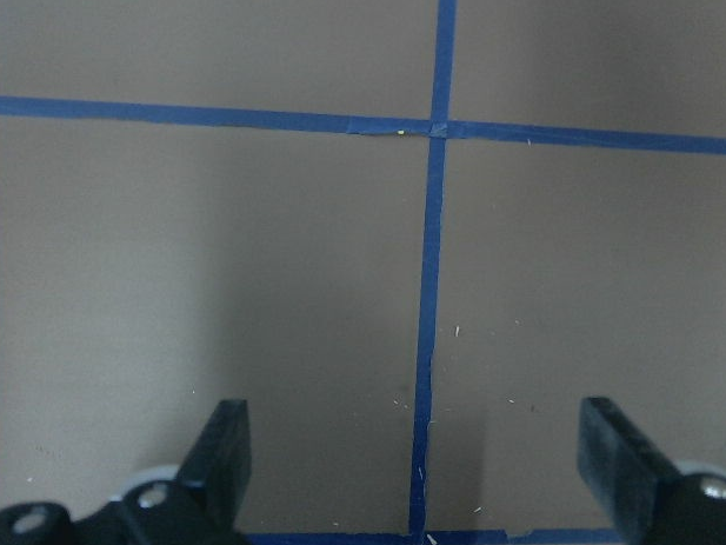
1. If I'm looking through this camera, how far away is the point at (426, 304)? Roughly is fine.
12 in from the camera.
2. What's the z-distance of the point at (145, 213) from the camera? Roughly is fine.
About 12 in.
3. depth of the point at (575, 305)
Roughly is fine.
13 in.
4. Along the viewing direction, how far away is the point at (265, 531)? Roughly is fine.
Somewhere near 12 in.
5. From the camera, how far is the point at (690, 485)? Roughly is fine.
I'd estimate 4 in.
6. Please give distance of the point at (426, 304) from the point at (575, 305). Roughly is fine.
Approximately 3 in.
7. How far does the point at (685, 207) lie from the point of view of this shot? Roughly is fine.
Looks like 13 in.
